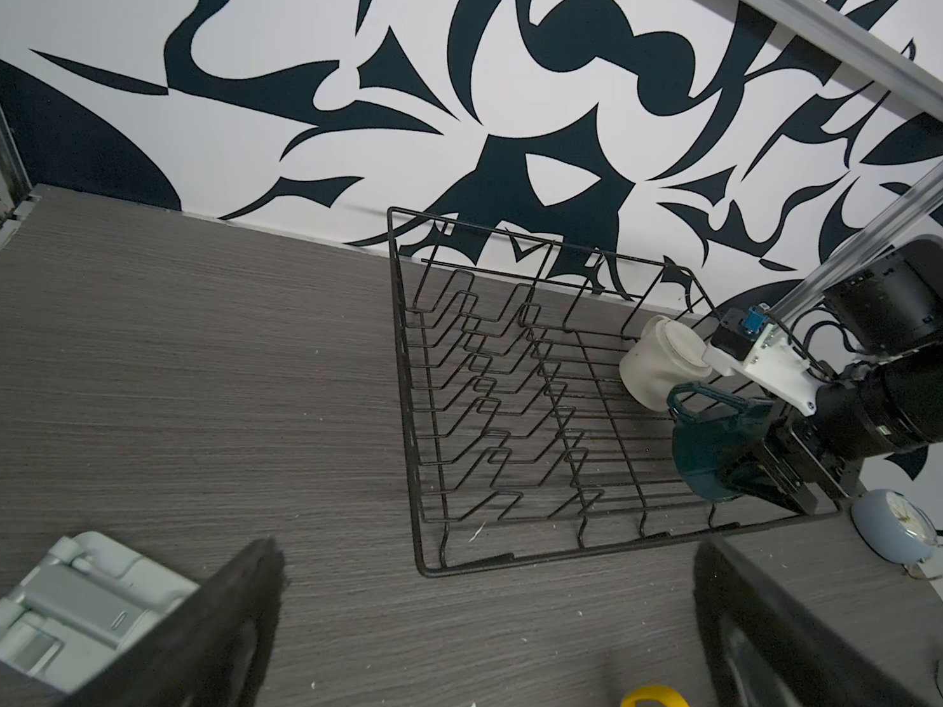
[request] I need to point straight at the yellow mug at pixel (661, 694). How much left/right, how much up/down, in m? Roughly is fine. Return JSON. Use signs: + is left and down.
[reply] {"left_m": -0.13, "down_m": 0.27}
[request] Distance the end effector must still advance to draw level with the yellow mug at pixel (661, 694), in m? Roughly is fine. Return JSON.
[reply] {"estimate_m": 0.10}
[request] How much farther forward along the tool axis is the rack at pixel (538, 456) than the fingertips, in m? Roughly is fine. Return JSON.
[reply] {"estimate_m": 0.28}
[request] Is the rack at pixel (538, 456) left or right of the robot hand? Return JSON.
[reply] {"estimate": "right"}
